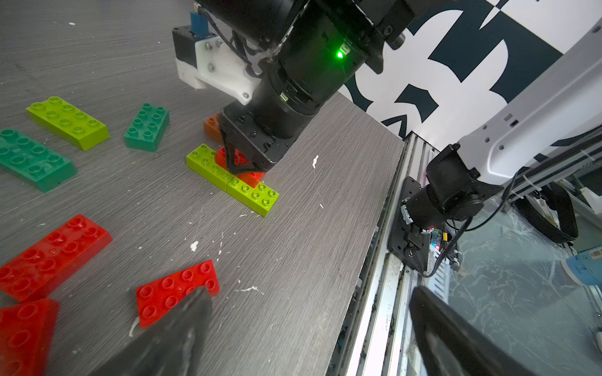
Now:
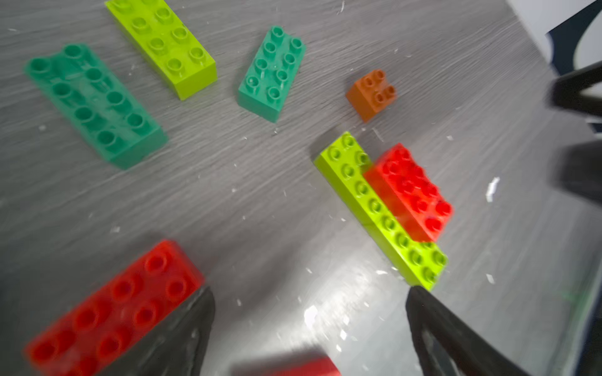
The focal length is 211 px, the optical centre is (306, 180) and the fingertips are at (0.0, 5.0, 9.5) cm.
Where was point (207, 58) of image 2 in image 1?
[100, 123]
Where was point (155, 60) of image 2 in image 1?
[63, 129]
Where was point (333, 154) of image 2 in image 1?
[192, 155]
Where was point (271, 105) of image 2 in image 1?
[147, 140]
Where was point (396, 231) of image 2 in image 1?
[241, 184]
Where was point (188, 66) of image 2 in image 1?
[87, 129]
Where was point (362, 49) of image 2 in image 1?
[213, 107]
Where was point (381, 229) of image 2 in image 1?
[231, 186]
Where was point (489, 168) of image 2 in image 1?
[311, 151]
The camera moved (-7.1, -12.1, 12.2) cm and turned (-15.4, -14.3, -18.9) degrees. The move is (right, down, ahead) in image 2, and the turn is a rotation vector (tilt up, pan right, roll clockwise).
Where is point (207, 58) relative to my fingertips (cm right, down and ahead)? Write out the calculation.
In image 1: (100, 123)
Lens distortion: small
Corrected for the turn = (100, 123) rotated by (15.4, 14.3, 18.9) degrees = (198, 17)
Disparity in y = 17 - 58 = -41 px
Pixels from centre = 17 - 180 = -163 px
Depth = (focal length * move down - pixels from centre * move ahead) / disparity = (211 * (-12.1) - (-163) * 12.2) / (-41) = (-2553.1 - (-1988.6)) / (-41) = -564.5 / (-41) = 13.8 cm
Right of the camera ≈ -6.5 cm
Down from the camera ≈ -7.6 cm
Offset = (right, down, depth) - fingertips = (-6.5, -7.6, 13.8) - (0.0, 5.0, 9.5) = (-6.5, -12.6, 4.3) cm
Between the fingers? no
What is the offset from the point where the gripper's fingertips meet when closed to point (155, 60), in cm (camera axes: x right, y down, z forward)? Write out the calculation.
In image 1: (63, 129)
Lens distortion: small
Corrected for the turn = (63, 129) rotated by (15.4, 14.3, 18.9) degrees = (170, 17)
Disparity in y = 17 - 60 = -43 px
Pixels from centre = 17 - 180 = -163 px
Depth = (focal length * move down - pixels from centre * move ahead) / disparity = (211 * (-12.1) - (-163) * 12.2) / (-43) = (-2553.1 - (-1988.6)) / (-43) = -564.5 / (-43) = 13.1 cm
Right of the camera ≈ -9.4 cm
Down from the camera ≈ -7.1 cm
Offset = (right, down, depth) - fingertips = (-9.4, -7.1, 13.1) - (0.0, 5.0, 9.5) = (-9.4, -12.1, 3.6) cm
Between the fingers? no
